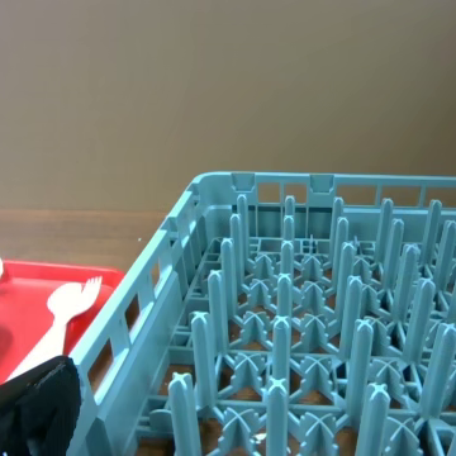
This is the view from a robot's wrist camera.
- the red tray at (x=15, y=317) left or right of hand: left
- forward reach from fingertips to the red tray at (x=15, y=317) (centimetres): 25.3
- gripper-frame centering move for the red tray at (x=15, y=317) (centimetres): left by 25.6, then down by 17.6
